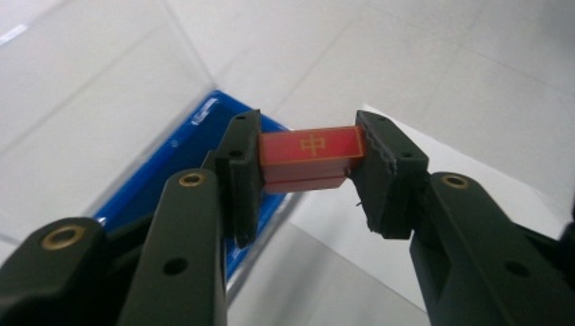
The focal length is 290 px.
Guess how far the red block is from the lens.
9.8 centimetres or so.
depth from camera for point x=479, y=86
It's about 23.0 centimetres away.
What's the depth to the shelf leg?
I'd need a view that shows the shelf leg, and this one doesn't.
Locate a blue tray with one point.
x=176, y=159
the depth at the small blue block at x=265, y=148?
This photo doesn't show any small blue block.
